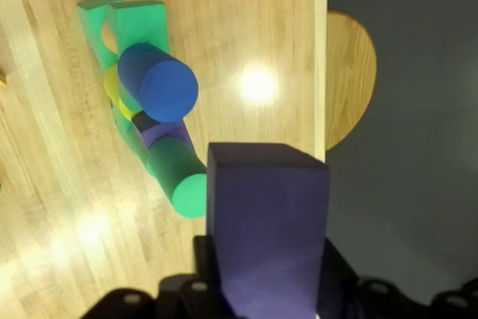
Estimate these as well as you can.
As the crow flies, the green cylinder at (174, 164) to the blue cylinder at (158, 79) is 7.7 centimetres.
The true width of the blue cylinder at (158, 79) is 3.4 centimetres.
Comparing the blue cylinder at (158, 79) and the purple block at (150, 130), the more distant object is the purple block.
